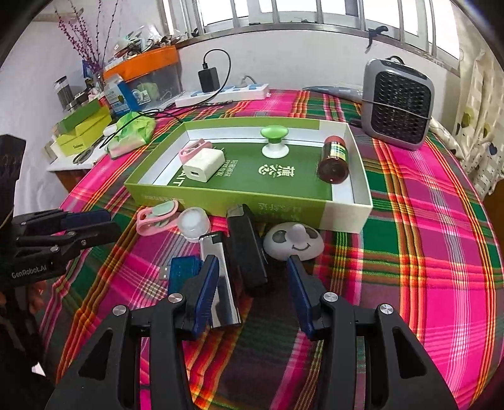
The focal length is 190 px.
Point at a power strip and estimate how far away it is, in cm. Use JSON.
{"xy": [221, 96], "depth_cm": 41.6}
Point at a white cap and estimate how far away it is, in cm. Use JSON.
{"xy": [194, 224], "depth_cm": 15.5}
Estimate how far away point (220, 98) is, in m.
0.420
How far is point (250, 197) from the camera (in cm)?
14.6
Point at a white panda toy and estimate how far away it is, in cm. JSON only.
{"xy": [292, 243], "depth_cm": 12.8}
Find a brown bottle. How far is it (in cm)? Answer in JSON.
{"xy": [334, 160], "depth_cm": 16.7}
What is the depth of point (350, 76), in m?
0.445
